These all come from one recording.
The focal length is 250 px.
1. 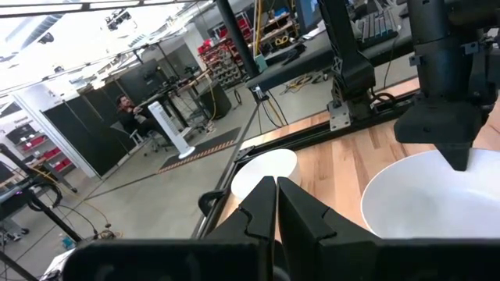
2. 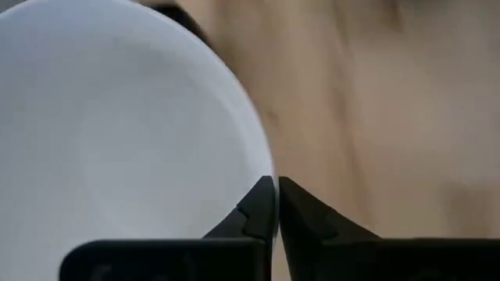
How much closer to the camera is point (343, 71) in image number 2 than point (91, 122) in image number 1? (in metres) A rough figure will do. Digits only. 4.5
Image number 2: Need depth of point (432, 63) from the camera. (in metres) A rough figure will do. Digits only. 0.2
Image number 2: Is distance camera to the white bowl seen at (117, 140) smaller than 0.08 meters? no
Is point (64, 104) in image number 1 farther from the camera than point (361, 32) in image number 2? yes
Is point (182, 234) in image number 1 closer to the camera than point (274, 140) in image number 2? no
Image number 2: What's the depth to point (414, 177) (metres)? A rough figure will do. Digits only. 0.2
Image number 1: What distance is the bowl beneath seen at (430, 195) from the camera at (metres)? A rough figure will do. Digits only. 0.3
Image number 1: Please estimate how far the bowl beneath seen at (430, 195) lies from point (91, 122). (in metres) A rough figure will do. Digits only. 5.5
